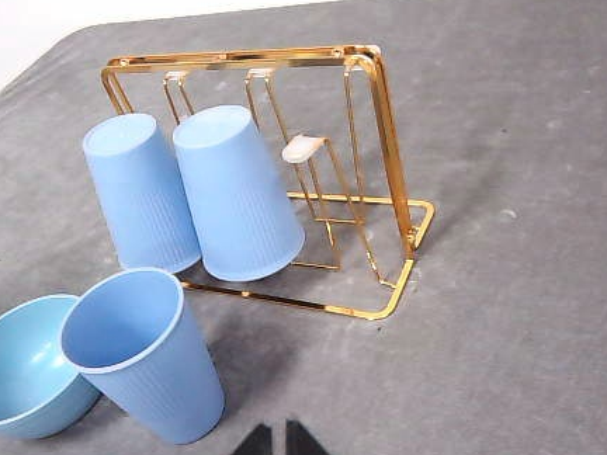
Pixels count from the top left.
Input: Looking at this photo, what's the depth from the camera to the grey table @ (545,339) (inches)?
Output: I'd estimate 16.0 in.
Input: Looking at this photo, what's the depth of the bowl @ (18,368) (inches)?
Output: I'd estimate 20.2 in.
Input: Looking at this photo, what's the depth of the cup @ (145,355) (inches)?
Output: I'd estimate 14.0 in.
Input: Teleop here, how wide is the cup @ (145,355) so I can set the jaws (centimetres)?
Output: Maybe 7.2 cm.
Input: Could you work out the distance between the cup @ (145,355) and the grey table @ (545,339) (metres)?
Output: It comes to 0.252 m.
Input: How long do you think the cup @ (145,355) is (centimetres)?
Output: I'd guess 12.0 cm.
